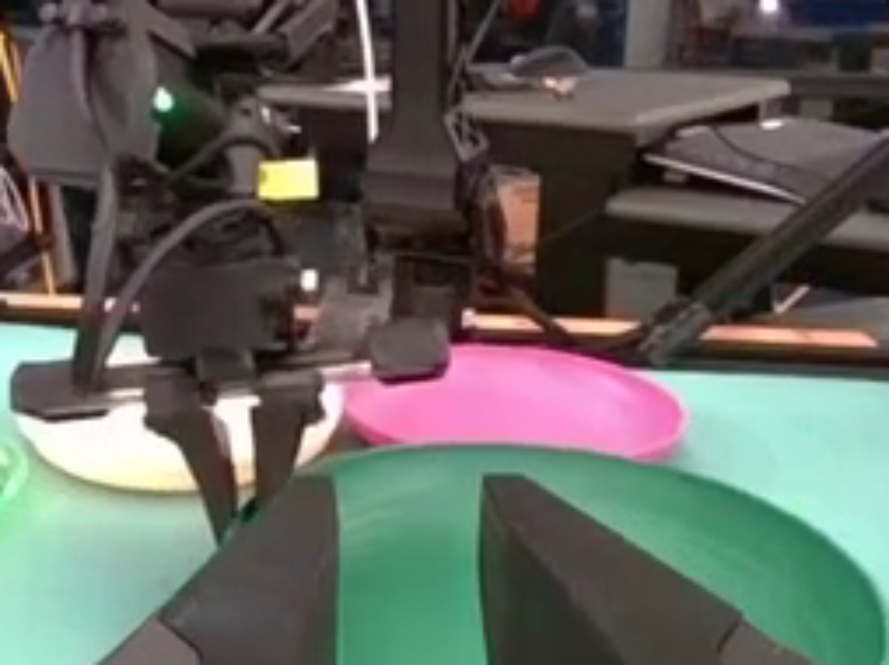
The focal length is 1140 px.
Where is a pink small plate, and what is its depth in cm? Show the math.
Location: (523, 397)
Opposite edges: (352, 389), (683, 410)
Span in pixels = sqrt((683 - 352)^2 + (410 - 389)^2) = 332 px
Physical span ≈ 19.0 cm
Depth = focal length * physical span / span in pixels = 1140 * 19.0 / 332 = 65.2 cm
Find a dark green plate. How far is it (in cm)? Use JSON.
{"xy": [407, 631], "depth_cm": 44.5}
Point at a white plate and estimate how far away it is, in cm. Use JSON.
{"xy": [113, 453], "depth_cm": 60.5}
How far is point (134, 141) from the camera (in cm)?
41.5
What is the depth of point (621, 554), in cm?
8.5
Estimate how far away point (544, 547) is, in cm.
8.7
